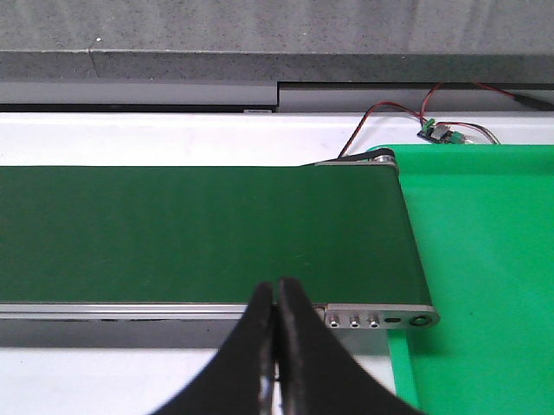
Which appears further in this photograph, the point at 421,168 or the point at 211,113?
the point at 211,113

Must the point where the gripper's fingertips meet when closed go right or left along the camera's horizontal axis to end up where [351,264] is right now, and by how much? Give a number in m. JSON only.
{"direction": "right", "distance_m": 0.057}

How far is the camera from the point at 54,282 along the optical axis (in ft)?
1.057

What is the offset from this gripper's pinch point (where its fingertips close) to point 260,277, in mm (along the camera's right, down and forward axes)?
(-13, 29, 206)

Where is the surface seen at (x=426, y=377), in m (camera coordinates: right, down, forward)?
(0.117, 0.139, 0.331)

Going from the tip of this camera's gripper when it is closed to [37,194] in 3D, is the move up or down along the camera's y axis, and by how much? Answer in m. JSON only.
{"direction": "up", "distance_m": 0.035}

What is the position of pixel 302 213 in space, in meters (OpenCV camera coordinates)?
(0.025, 0.014, 0.367)

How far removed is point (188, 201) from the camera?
0.378 metres

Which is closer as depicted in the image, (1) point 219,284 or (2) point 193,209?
(1) point 219,284

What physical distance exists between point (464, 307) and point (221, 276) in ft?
0.699

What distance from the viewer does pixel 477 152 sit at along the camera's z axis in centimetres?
47.2

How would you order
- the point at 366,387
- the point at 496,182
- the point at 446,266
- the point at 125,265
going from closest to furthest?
the point at 366,387 → the point at 125,265 → the point at 446,266 → the point at 496,182

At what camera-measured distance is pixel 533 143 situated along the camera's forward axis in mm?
527

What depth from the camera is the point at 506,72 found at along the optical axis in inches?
20.19

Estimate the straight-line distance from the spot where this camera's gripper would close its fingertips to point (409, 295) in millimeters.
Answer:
217

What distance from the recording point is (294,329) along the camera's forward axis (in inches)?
3.37

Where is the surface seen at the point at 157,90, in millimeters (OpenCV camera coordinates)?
(-154, -142, 568)

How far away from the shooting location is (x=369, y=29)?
21.48 inches

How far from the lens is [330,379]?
68 millimetres

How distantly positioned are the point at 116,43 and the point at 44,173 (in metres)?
0.206

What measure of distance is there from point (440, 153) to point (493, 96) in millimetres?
162

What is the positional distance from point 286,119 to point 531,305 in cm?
34.9

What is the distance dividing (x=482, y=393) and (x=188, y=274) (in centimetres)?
23.8

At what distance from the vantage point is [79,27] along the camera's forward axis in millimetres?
558

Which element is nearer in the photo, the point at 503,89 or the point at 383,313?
the point at 383,313

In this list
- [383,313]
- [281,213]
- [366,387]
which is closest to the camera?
[366,387]

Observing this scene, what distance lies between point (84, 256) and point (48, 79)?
0.317 metres
